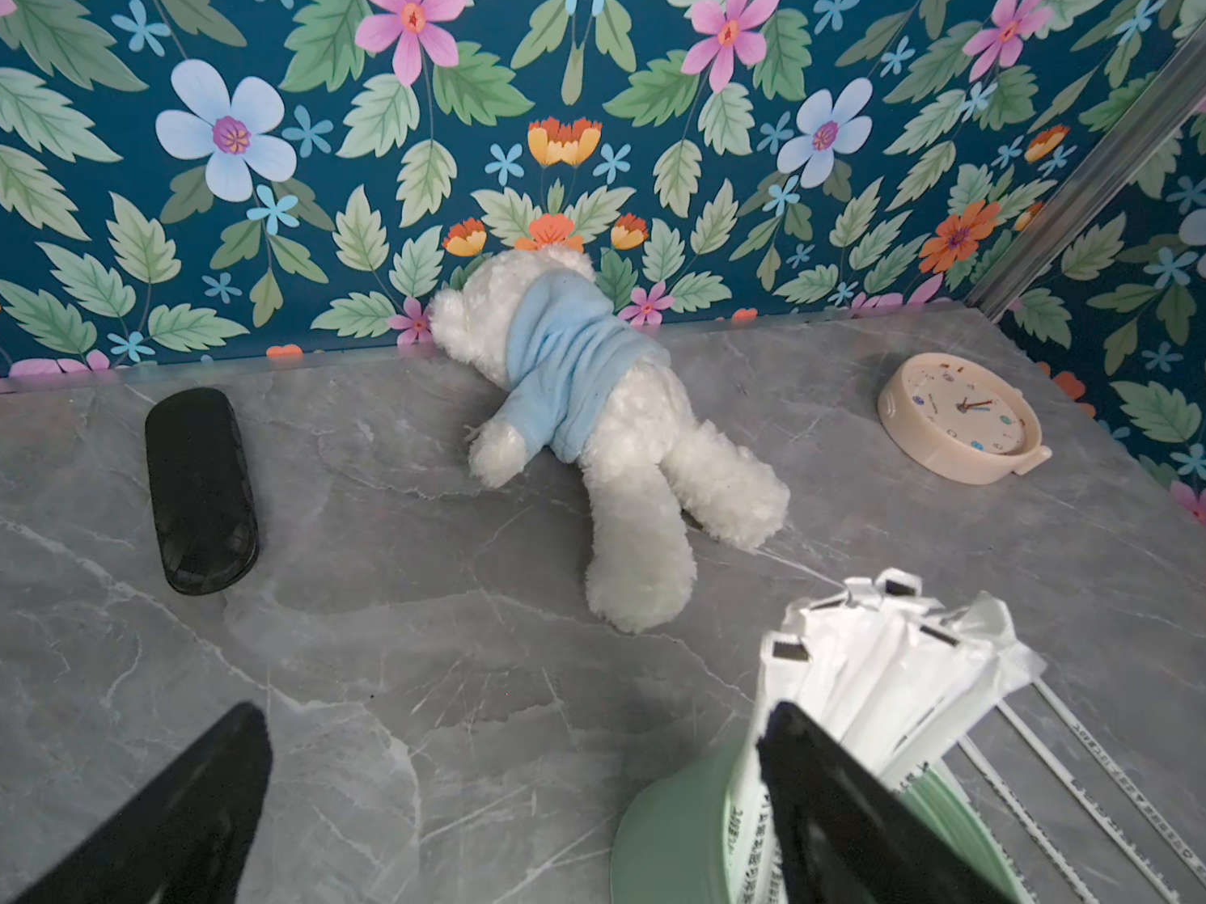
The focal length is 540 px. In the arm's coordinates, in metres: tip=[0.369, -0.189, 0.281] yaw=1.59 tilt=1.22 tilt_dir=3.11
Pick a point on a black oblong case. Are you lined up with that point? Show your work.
Black oblong case: pixel (196, 464)
Going straight down, the gripper lands at: (464, 883)
Gap right in the image: about -0.208 m
Gap up in the image: about 0.216 m
Image right, in the arm's axes = (cos(yaw), sin(yaw)) = (cos(1.59), sin(1.59)) = (-0.019, 1.000)
Image up, in the arm's axes = (-sin(yaw), cos(yaw)) = (-1.000, -0.019)
Move = gap right * image right + gap up * image up = -0.208 * (-0.019, 1.000) + 0.216 * (-1.000, -0.019) = (-0.212, -0.212) m
Goal = tip + move = (0.369, -0.189) + (-0.212, -0.212) = (0.157, -0.401) m
Distance to move = sqrt((-0.212)^2 + (-0.212)^2) = 0.300 m
Lined up (within 0.02 m)? 0.300 >= 0.02, so no
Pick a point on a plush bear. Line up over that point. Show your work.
Plush bear: pixel (595, 393)
Going straight down, the gripper lands at: (464, 883)
Gap right in the image: about 0.070 m
Gap up in the image: about 0.248 m
Image right, in the arm's axes = (cos(yaw), sin(yaw)) = (cos(1.59), sin(1.59)) = (-0.019, 1.000)
Image up, in the arm's axes = (-sin(yaw), cos(yaw)) = (-1.000, -0.019)
Move = gap right * image right + gap up * image up = 0.070 * (-0.019, 1.000) + 0.248 * (-1.000, -0.019) = (-0.249, 0.065) m
Goal = tip + move = (0.369, -0.189) + (-0.249, 0.065) = (0.120, -0.124) m
Distance to move = sqrt((-0.249)^2 + 0.065^2) = 0.257 m
Lined up to begin with (within 0.02 m)? 0.257 >= 0.02, so no
